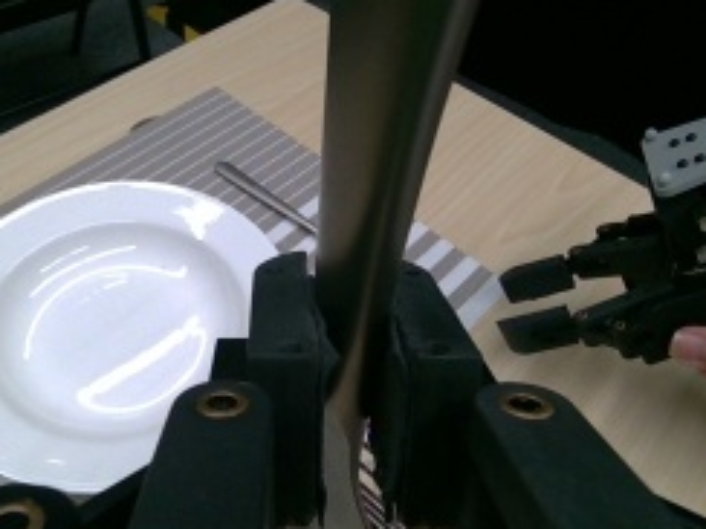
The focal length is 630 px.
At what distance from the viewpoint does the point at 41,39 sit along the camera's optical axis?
1545 millimetres

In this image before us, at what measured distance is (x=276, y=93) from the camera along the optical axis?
0.552m

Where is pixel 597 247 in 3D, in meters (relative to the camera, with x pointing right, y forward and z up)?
(0.143, 0.388, 0.010)

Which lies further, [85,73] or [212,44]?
[85,73]

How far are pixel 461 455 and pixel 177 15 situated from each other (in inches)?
70.06

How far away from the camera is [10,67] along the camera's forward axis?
4.782 ft

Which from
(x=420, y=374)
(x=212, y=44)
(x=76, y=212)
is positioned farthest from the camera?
(x=212, y=44)

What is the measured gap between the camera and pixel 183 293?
39.6cm

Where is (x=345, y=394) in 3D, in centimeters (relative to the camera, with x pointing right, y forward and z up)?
(-0.1, 9.3, -1.9)

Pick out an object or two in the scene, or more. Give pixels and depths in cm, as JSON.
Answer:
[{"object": "plate", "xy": [76, 322], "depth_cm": 37.0}, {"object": "knife", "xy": [383, 148], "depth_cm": 6.9}]

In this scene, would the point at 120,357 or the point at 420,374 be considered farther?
the point at 120,357

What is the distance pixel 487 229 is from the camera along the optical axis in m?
0.485

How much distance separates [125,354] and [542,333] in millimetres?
241

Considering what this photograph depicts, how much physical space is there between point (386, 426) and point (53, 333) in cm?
33.1

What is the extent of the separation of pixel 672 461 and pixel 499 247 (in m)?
0.176

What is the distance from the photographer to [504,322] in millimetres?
376

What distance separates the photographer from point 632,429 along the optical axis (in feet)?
1.296

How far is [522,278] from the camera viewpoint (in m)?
0.405
